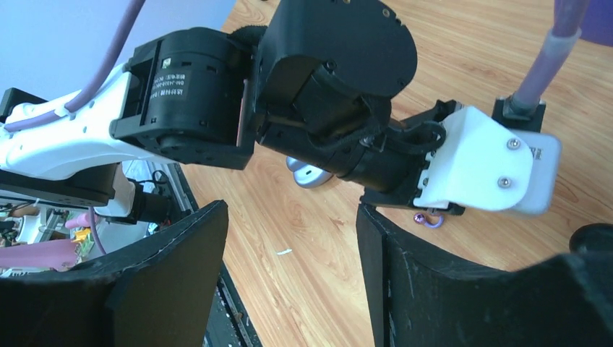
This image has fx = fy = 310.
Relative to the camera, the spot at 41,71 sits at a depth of 0.681m.
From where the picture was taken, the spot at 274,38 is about 0.142m away.
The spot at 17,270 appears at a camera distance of 0.871m.
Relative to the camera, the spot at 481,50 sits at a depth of 0.335m.
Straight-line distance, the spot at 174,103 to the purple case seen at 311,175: 0.259m.
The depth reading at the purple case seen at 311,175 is 0.415m.
